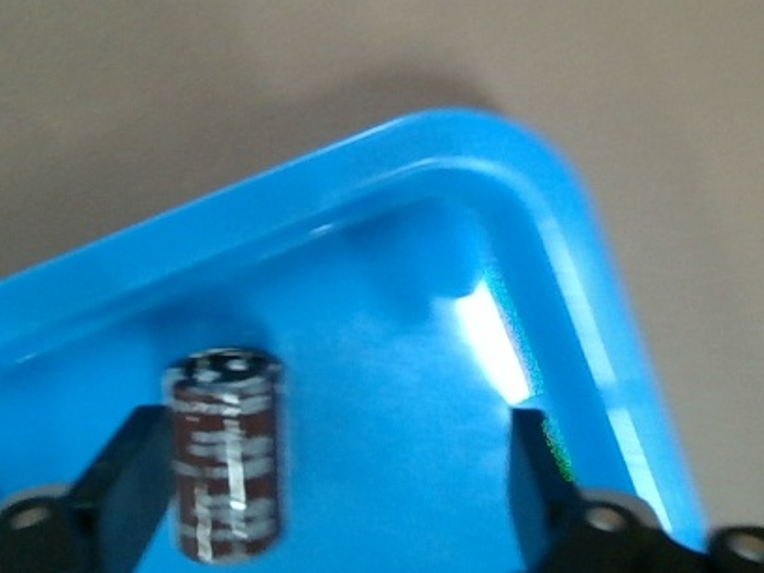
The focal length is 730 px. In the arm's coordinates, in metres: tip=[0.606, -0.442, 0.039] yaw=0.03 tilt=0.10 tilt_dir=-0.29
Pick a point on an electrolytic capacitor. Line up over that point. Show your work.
Electrolytic capacitor: at (227, 455)
Where the gripper would land: (334, 394)
Gap right in the image ≈ -0.026 m
Gap up in the image ≈ -0.001 m
Image right, in the arm's axes = (cos(yaw), sin(yaw)) = (cos(0.03), sin(0.03)) = (1.000, 0.030)
Image up, in the arm's axes = (-sin(yaw), cos(yaw)) = (-0.030, 1.000)
Move = gap right · image right + gap up · image up = -0.026 · (1.000, 0.030) + (-0.001) · (-0.030, 1.000) = (-0.026, -0.002) m
New position = tip + move = (0.606, -0.442) + (-0.026, -0.002) = (0.580, -0.444) m
Length of the move = √((-0.026)² + (-0.002)²) = 0.026 m
Lined up to begin with (within 0.02 m)? 0.026 ≥ 0.02, so no
